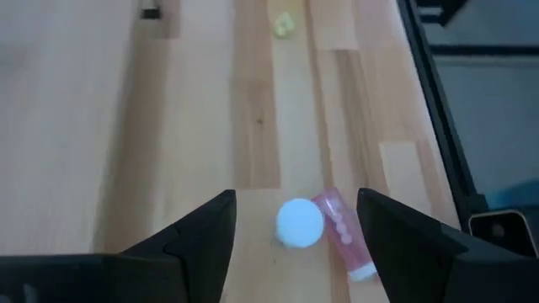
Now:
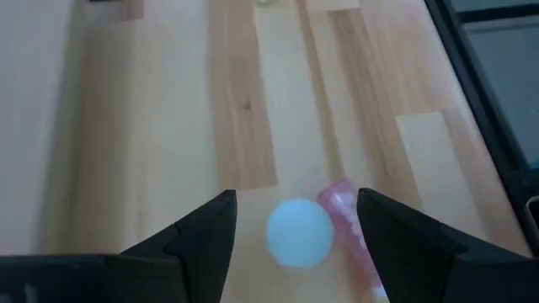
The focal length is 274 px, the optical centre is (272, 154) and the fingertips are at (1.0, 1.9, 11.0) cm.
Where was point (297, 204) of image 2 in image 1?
[300, 203]
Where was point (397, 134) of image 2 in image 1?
[378, 157]
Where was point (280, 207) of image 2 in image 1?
[287, 204]
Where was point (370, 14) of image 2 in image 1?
[366, 57]
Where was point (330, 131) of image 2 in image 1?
[326, 149]
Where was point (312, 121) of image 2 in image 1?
[312, 140]
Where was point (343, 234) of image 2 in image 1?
[329, 231]
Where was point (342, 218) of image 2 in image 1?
[329, 218]
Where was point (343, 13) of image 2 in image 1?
[344, 53]
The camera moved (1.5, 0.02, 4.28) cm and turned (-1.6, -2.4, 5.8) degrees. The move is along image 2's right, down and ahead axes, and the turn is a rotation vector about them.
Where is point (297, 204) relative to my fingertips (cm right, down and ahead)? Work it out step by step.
Same point in image 1: (300, 203)
Lens distortion: small
Without the rotation = (300, 203) rotated by (1.6, 2.4, -5.8) degrees = (316, 192)
Parallax in x = 316 - 297 = 19 px
Pixels from centre = 316 - 272 = 44 px
Depth = (focal length · move right - pixels from centre · move ahead) / parallax = (274 · 1.5 - 44 · 4.28) / 19 = (411 - 188.32) / 19 = 222.68 / 19 = 11.7 cm
Right of the camera = (x - centre x) · depth / focal length = (297 - 272) · 11.7 / 274 = 1.1 cm
Down from the camera = (y - centre y) · depth / focal length = (204 - 154) · 11.7 / 274 = 2.1 cm
Offset = (right, down, depth) - fingertips = (1.1, 2.1, 11.7) - (1.0, 1.9, 11.0) = (0.1, 0.2, 0.7) cm
Between the fingers? maybe
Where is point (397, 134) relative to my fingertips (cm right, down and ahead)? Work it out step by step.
Same point in image 1: (378, 157)
Lens distortion: small
Without the rotation = (378, 157) rotated by (1.6, 2.4, -5.8) degrees = (391, 138)
Parallax in x = 391 - 397 = -6 px, too small to triangulate
Depth ≈ 18.4 cm
Right of the camera = (x - centre x) · depth / focal length = (397 - 272) · 18.4 / 274 = 8.4 cm
Down from the camera = (y - centre y) · depth / focal length = (134 - 154) · 18.4 / 274 = -1.3 cm
Offset = (right, down, depth) - fingertips = (8.4, -1.3, 18.4) - (1.0, 1.9, 11.0) = (7.4, -3.2, 7.4) cm
Between the fingers? no
